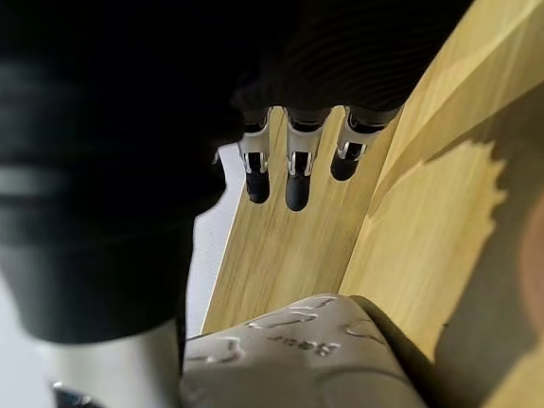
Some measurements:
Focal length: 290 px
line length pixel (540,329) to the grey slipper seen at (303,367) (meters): 0.059
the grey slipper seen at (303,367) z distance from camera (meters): 0.082
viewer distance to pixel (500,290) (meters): 0.076
